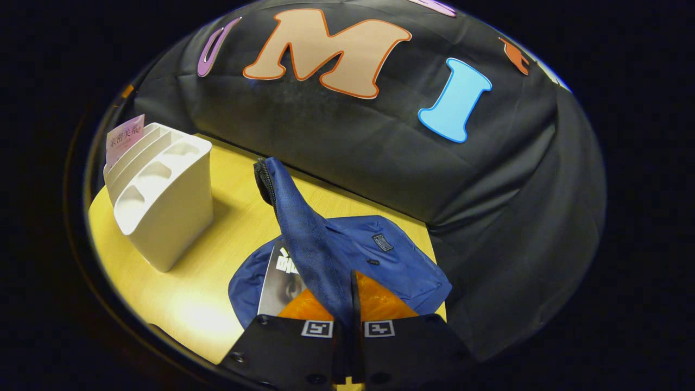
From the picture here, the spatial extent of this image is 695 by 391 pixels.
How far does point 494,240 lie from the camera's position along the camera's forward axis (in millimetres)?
562

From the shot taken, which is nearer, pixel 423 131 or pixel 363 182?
pixel 423 131

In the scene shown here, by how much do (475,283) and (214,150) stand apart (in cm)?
129.9

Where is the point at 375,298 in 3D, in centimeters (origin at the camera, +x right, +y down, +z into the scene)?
(1.7, 7.1, 9.4)

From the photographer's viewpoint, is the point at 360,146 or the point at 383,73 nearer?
the point at 383,73

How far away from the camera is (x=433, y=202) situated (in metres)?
0.565

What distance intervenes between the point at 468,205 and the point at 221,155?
932mm

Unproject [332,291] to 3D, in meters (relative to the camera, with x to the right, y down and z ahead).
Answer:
(-0.011, 0.067, 0.099)

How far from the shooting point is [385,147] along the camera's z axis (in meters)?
0.463

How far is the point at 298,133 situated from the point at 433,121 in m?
0.383

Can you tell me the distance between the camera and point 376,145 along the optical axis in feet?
1.515

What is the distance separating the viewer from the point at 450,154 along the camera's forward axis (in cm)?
44.2

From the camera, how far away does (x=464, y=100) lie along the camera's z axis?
331mm

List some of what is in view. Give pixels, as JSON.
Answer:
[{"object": "yellow table", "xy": [190, 292]}, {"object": "grey cover", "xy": [279, 277]}, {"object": "blue schoolbag", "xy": [396, 261]}]

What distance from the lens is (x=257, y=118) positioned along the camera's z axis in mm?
422

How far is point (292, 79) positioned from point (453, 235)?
2.863 ft

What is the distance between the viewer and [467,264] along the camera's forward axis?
670 mm

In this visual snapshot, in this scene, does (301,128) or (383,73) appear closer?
(383,73)
